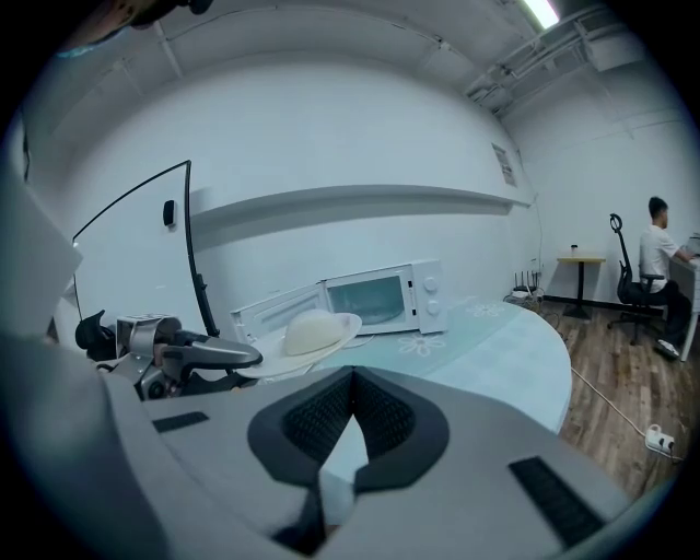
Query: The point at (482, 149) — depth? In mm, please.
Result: 1273 mm.
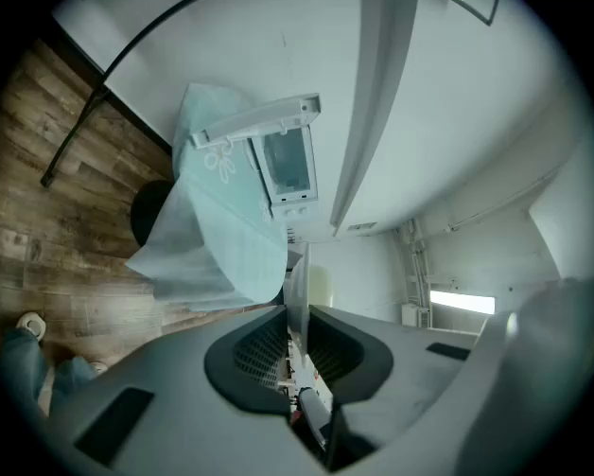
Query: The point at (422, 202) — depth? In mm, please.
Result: 1810 mm.
